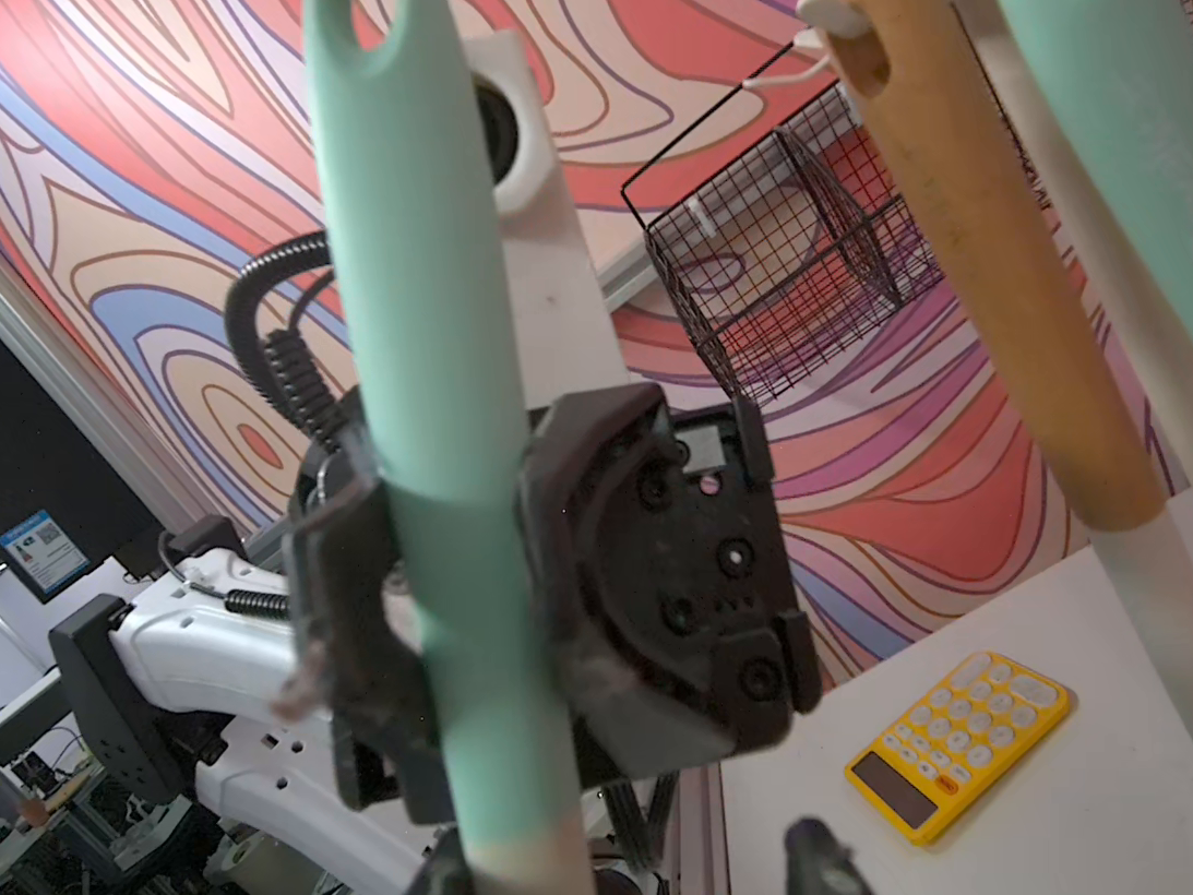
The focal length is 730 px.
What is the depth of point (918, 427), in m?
0.628
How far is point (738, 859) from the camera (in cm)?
54.9
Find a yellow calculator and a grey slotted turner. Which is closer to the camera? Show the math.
Yellow calculator: at (956, 744), depth ~ 49.1 cm
Grey slotted turner: at (1150, 163), depth ~ 12.0 cm
Depths: 12.0 < 49.1
Closer: grey slotted turner
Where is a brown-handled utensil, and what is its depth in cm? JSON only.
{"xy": [978, 242], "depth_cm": 13.7}
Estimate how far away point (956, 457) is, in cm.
63.3
